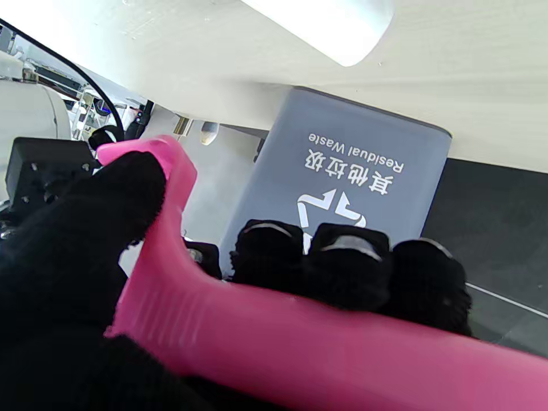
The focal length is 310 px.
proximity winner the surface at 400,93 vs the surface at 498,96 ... The surface at 498,96
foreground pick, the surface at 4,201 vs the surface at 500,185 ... The surface at 4,201
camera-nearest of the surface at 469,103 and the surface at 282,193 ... The surface at 469,103
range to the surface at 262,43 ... 30.5 cm
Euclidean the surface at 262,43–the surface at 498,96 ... 20.2 cm
